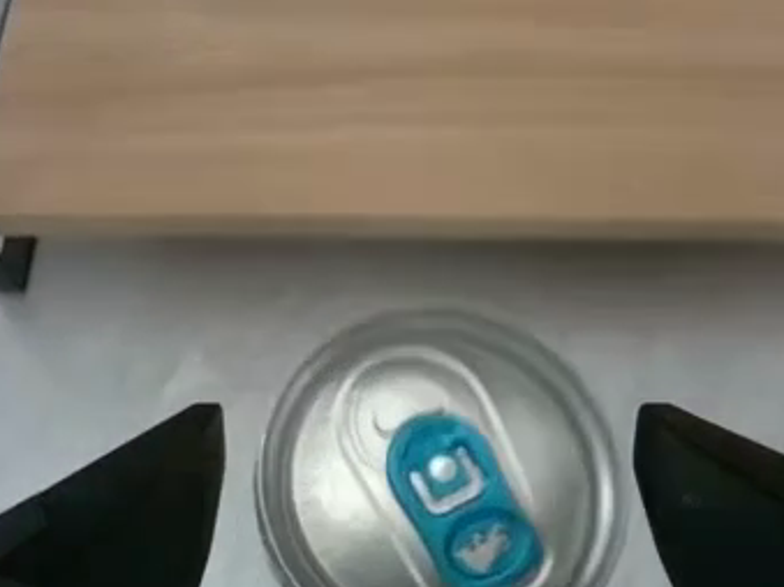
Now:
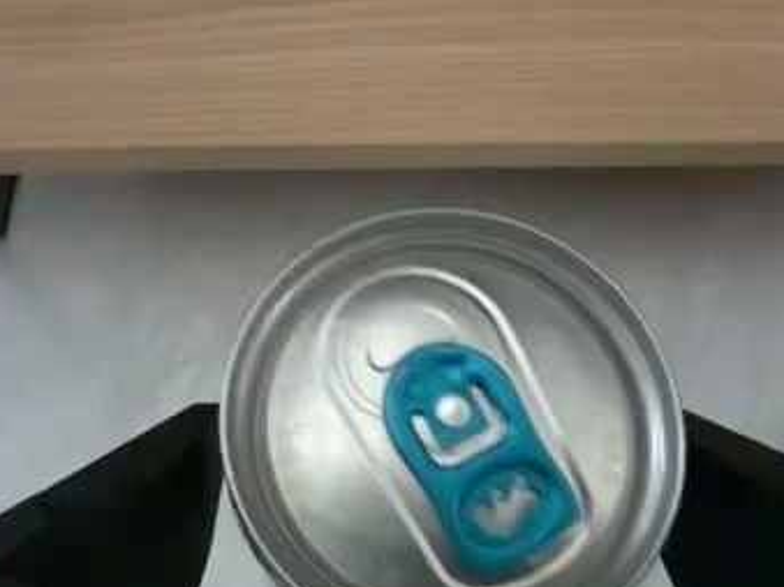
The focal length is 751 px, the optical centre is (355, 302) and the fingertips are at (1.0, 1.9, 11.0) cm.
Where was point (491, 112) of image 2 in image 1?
[482, 188]
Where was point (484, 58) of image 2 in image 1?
[476, 139]
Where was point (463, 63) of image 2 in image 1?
[456, 143]
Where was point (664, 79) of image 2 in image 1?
[643, 161]
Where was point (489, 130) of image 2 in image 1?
[479, 205]
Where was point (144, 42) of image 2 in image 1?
[164, 118]
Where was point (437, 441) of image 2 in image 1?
[430, 493]
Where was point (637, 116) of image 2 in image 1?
[617, 195]
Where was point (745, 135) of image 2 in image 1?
[712, 213]
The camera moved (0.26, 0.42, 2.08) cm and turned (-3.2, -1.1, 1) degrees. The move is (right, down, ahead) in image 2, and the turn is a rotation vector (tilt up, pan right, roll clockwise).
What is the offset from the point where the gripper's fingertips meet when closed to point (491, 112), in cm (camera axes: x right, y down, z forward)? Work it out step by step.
In image 1: (482, 188)
Lens distortion: small
With the camera's turn undone = (482, 188) rotated by (3.2, 1.1, -1) degrees = (496, 142)
Parallax in y = 142 - 112 = 30 px
Pixels from centre = 142 - 302 = -160 px
Depth = (focal length * move down - pixels from centre * move ahead) / parallax = (751 * 0.42 - (-160) * 2.08) / 30 = (315.42 - (-332.8)) / 30 = 648.22 / 30 = 21.6 cm
Right of the camera = (x - centre x) * depth / focal length = (491 - 355) * 21.6 / 751 = 3.9 cm
Down from the camera = (y - centre y) * depth / focal length = (112 - 302) * 21.6 / 751 = -5.5 cm
From the fingertips = (right, down, depth) - fingertips = (3.9, -5.5, 21.6) - (1.0, 1.9, 11.0) = (2.9, -7.4, 10.6) cm
Would the fingertips close on that exact spot? no
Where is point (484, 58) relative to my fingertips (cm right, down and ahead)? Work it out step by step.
In image 1: (476, 139)
Lens distortion: small
With the camera's turn undone = (476, 139) rotated by (3.2, 1.1, -1) degrees = (489, 92)
Parallax in y = 92 - 58 = 34 px
Pixels from centre = 92 - 302 = -210 px
Depth = (focal length * move down - pixels from centre * move ahead) / parallax = (751 * 0.42 - (-210) * 2.08) / 34 = (315.42 - (-436.8)) / 34 = 752.22 / 34 = 22.1 cm
Right of the camera = (x - centre x) * depth / focal length = (484 - 355) * 22.1 / 751 = 3.8 cm
Down from the camera = (y - centre y) * depth / focal length = (58 - 302) * 22.1 / 751 = -7.2 cm
From the fingertips = (right, down, depth) - fingertips = (3.8, -7.2, 22.1) - (1.0, 1.9, 11.0) = (2.8, -9.1, 11.1) cm
Would the fingertips close on that exact spot? no
